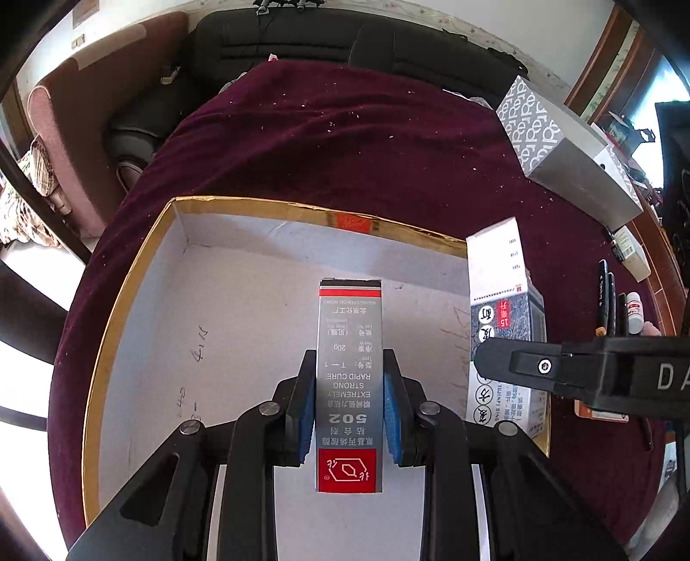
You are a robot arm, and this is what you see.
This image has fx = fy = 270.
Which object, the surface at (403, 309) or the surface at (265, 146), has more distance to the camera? the surface at (265, 146)
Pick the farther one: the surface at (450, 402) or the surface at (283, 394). the surface at (450, 402)
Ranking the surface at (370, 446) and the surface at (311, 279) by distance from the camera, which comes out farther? the surface at (311, 279)
